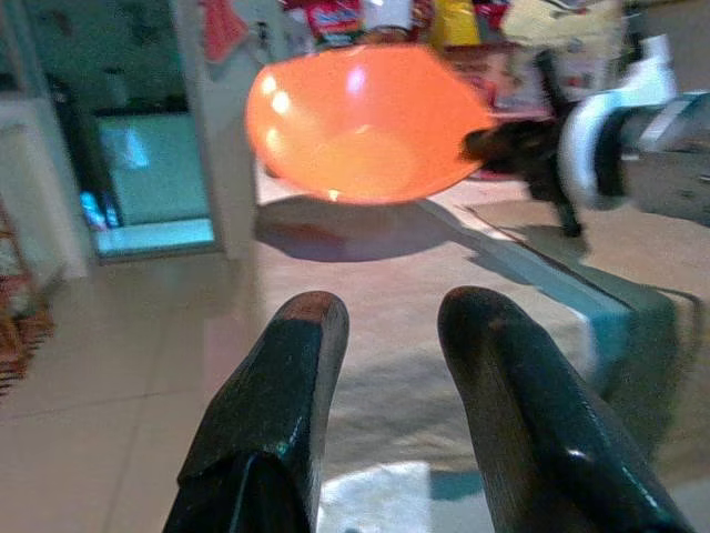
Compare the depth of the spot at (485, 472) and the spot at (416, 22). Which is farther?
spot at (416, 22)
what depth is the spot at (344, 76) at
Measure in centimeters. Just the number.
40.2
If you measured straight from the spot at (580, 184) to the spot at (658, 389) with a ruler, what would you get (centimeters)? Just the number.
16.5
How far is the spot at (344, 76) away from the spot at (452, 163) (centimeters)? Just the number.
14.0
In the actual world, the spot at (485, 472) is how far from the spot at (416, 22) (centimeters)? Just the number.
60.6
Range to the spot at (658, 389) (centimeters)? Just the number.
30.3
Which is closest to the camera between the spot at (580, 184) and the spot at (590, 80)?
spot at (580, 184)
How far from the camera would you say the spot at (452, 163) is (centimeters)? Just the number.
34.0
